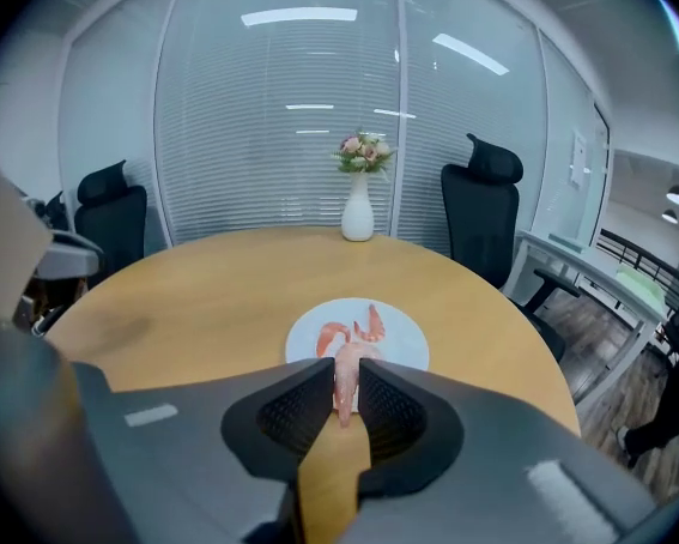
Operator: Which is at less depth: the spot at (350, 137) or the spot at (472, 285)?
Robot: The spot at (472, 285)
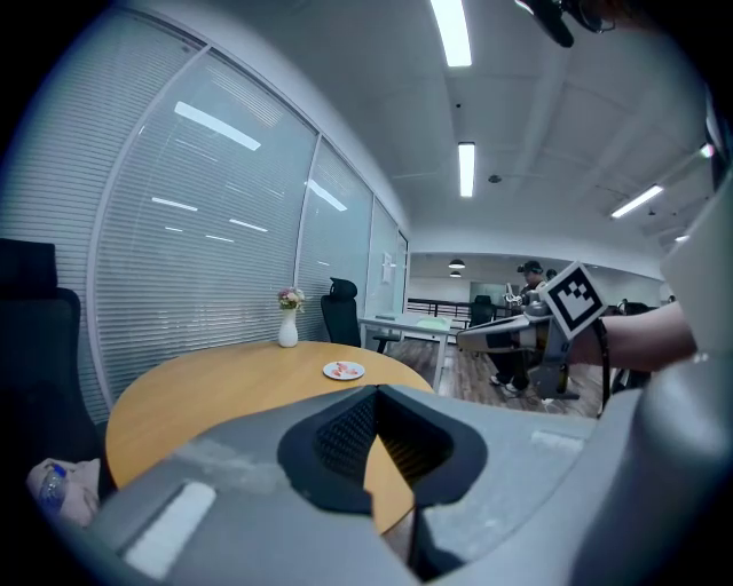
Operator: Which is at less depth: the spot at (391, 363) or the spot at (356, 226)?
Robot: The spot at (391, 363)
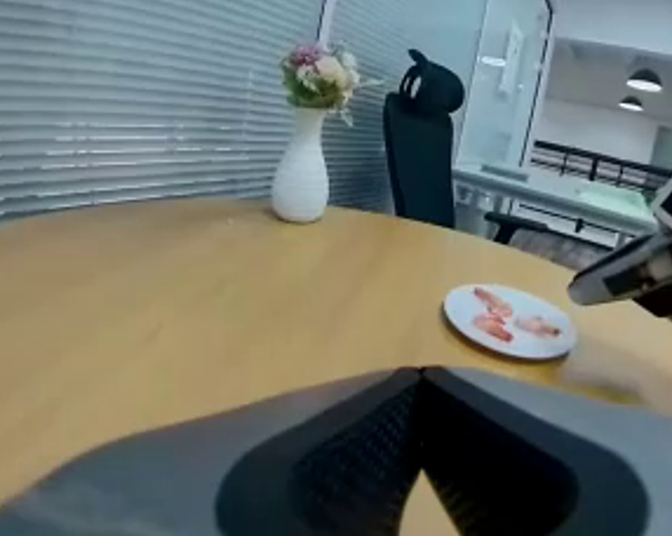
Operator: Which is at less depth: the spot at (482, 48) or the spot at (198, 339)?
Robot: The spot at (198, 339)
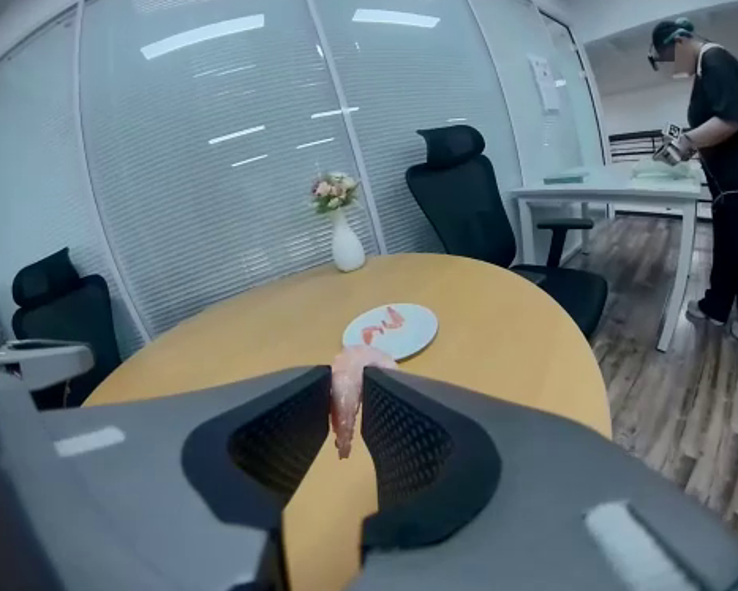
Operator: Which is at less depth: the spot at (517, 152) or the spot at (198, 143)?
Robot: The spot at (198, 143)
